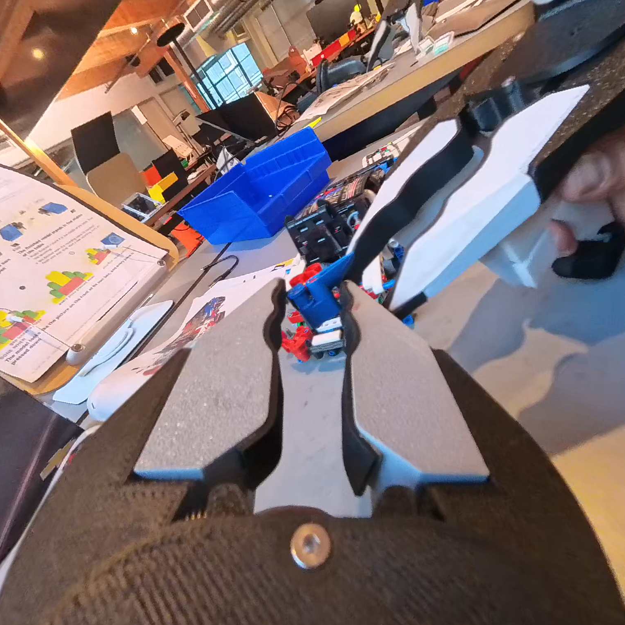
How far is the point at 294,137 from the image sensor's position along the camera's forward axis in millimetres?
659

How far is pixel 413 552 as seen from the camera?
0.049 meters

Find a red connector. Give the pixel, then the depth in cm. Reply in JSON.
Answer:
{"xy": [297, 345], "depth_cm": 26.8}

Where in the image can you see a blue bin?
(261, 193)

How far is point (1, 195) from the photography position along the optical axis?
513 mm

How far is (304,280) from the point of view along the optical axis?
0.444 feet

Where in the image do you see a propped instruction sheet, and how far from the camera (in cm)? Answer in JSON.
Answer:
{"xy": [5, 270], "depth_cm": 45.3}

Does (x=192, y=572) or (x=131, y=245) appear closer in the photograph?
(x=192, y=572)

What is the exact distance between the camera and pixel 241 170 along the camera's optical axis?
2.706ft

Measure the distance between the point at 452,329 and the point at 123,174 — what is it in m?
2.232

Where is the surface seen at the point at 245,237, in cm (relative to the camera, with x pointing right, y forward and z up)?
(-13.3, 65.4, 14.9)

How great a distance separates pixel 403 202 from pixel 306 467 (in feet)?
0.548

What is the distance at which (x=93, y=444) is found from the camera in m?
0.068

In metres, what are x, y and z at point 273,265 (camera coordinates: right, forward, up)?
(-0.059, 0.497, 0.071)

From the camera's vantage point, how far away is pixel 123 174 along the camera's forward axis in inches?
76.09

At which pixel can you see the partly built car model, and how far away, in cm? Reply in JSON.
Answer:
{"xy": [329, 223], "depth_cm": 28.1}

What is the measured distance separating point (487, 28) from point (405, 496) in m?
0.702

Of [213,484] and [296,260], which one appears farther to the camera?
[296,260]

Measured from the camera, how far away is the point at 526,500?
5.9 centimetres

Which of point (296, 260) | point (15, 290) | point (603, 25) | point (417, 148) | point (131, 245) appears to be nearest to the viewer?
point (603, 25)

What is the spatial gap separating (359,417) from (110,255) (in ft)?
1.927
